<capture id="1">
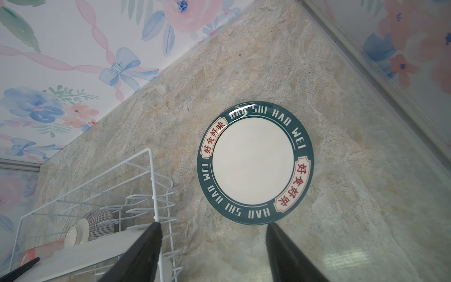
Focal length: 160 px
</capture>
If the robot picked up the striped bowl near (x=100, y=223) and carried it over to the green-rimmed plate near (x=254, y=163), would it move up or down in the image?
up
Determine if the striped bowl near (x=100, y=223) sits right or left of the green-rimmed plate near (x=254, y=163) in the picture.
left
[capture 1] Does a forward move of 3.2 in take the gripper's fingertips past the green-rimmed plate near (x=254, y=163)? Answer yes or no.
No
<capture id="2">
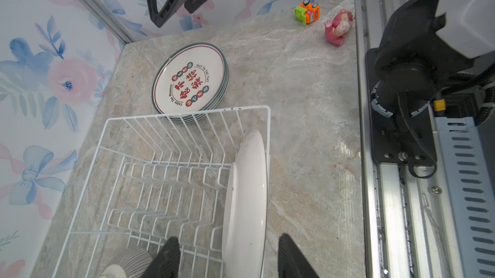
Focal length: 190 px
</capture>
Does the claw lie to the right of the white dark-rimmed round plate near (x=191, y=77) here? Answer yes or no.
Yes
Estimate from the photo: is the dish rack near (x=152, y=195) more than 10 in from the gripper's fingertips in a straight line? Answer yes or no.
Yes
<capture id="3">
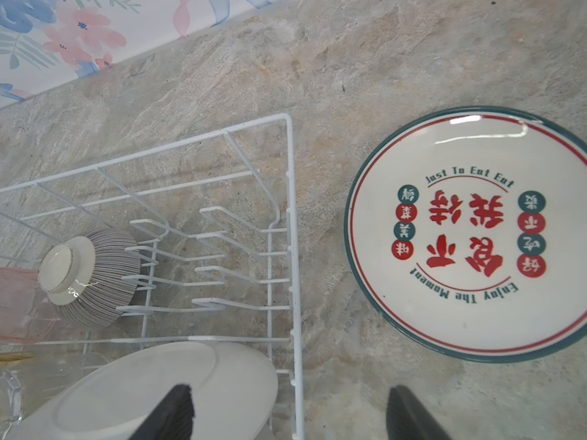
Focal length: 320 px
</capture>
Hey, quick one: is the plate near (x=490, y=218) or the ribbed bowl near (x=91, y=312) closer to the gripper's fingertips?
plate
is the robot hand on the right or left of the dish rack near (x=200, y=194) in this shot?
right
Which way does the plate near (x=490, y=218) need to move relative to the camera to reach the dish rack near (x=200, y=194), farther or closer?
farther
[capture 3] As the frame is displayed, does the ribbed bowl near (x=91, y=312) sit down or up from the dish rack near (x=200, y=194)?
down
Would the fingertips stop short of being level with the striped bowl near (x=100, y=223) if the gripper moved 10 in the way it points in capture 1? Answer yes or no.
No
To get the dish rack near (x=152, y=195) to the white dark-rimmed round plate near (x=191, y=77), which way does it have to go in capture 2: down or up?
up
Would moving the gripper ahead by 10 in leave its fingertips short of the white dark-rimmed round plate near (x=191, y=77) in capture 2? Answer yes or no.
Yes
